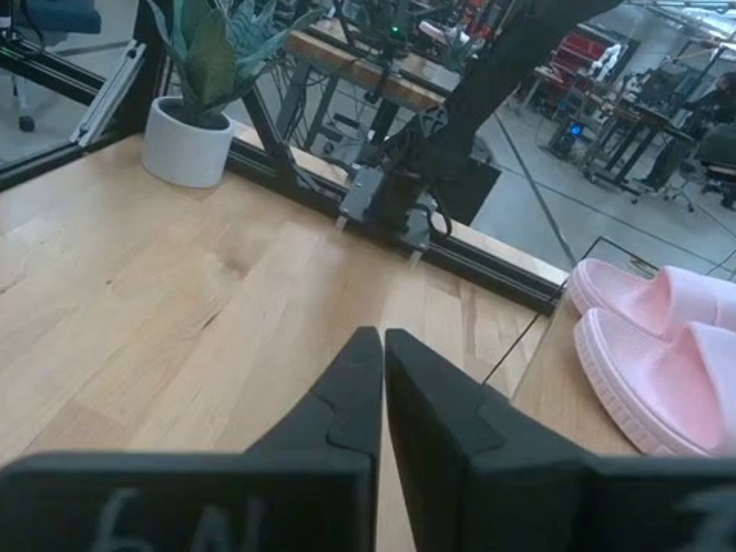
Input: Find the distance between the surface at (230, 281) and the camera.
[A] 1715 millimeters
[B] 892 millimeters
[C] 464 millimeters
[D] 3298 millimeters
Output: [C] 464 millimeters
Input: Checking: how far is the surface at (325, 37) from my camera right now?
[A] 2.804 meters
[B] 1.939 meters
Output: [B] 1.939 meters
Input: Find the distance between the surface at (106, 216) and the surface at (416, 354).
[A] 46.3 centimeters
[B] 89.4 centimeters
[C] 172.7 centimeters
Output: [A] 46.3 centimeters
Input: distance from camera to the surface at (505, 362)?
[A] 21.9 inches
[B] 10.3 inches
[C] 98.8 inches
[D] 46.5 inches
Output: [A] 21.9 inches
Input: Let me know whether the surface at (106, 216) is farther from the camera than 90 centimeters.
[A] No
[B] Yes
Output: [A] No
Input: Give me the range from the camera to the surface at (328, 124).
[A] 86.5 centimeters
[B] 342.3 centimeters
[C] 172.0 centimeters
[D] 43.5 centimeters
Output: [B] 342.3 centimeters
